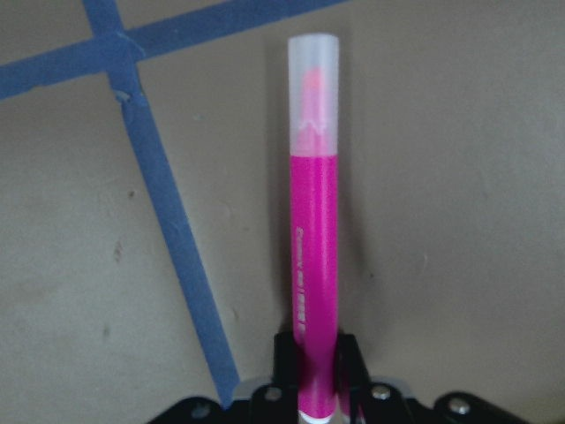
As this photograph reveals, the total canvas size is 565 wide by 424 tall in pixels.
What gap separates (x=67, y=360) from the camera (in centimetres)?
15.7

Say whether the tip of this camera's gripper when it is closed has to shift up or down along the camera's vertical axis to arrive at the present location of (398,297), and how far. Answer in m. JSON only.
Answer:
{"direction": "up", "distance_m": 0.026}

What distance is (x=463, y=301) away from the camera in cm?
15.5

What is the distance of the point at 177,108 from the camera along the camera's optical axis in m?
0.136

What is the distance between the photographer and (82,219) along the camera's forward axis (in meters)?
0.144

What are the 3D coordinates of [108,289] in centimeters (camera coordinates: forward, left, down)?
(15.1, 6.5, 2.8)

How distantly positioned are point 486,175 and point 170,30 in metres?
0.117

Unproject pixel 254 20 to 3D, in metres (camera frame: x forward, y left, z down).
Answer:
(0.130, 0.009, -0.061)

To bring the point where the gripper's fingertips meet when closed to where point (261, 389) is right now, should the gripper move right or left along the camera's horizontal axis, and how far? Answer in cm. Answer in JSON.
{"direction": "left", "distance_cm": 1.8}

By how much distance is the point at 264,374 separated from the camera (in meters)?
0.161

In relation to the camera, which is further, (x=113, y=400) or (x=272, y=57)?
(x=113, y=400)

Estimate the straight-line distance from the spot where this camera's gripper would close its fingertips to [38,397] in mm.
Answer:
110

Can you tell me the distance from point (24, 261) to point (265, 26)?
11.8 cm

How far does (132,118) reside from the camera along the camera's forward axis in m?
0.136

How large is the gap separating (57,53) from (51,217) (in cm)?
5.5

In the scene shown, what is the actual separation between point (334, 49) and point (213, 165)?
54 mm

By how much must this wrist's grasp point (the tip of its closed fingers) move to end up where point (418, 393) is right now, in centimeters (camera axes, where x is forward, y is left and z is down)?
(0.4, -4.2, 1.4)

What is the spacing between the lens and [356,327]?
15.6cm

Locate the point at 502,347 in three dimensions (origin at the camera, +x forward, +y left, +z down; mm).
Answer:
(160, -86, 53)

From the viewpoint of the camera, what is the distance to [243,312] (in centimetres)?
15.4

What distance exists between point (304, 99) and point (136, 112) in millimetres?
56

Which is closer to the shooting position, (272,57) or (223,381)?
(272,57)

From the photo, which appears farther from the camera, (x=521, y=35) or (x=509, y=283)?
(x=509, y=283)

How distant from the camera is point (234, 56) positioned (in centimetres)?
13.3

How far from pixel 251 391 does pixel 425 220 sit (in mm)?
83
